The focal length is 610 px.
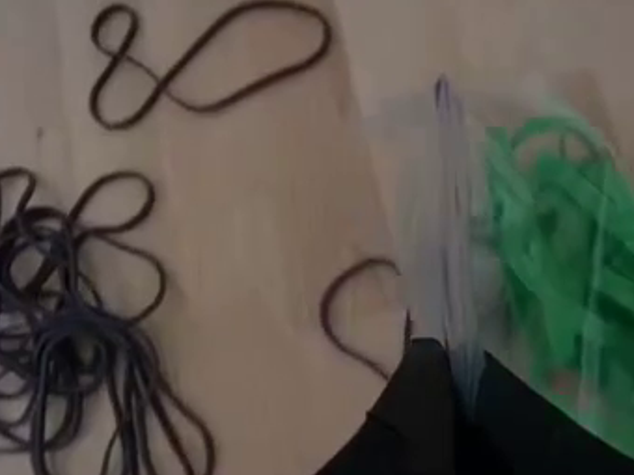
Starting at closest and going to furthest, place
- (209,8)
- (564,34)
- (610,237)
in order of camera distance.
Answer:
(610,237), (564,34), (209,8)

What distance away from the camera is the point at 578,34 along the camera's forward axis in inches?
8.32

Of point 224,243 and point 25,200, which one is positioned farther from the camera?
point 25,200

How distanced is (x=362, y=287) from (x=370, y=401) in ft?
0.13

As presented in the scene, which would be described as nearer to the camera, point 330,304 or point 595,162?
point 595,162

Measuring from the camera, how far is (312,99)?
24.4 cm

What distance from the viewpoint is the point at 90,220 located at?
269mm

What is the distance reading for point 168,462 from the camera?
0.765 feet

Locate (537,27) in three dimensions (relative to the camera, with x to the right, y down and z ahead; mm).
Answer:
(82, -78, 218)

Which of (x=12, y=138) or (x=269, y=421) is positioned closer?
(x=269, y=421)

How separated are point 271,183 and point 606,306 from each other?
13.7 cm

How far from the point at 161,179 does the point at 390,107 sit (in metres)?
0.10

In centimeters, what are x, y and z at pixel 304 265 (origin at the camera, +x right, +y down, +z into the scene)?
(-0.4, 1.1, 23.1)

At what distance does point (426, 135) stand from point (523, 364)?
95mm

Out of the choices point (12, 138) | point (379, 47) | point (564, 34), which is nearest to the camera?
point (564, 34)

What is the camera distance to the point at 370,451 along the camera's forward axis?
0.06 meters

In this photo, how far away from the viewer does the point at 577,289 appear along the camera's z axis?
0.16 m

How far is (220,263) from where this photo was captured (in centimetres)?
24.4

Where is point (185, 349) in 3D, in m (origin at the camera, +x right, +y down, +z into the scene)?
(-0.050, 0.044, 0.242)

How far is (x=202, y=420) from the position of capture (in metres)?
0.23

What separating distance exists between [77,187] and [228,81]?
0.263 ft

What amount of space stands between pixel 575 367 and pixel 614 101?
0.329 feet

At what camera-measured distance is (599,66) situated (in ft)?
0.68
